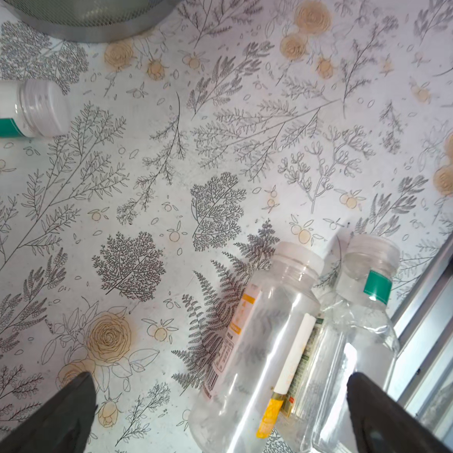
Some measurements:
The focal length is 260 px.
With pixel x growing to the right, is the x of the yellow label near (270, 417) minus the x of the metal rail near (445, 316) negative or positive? negative
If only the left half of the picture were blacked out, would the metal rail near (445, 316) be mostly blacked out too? no
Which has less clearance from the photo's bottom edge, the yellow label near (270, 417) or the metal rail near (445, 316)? the yellow label
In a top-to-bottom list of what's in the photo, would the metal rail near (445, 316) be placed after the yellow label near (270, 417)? no
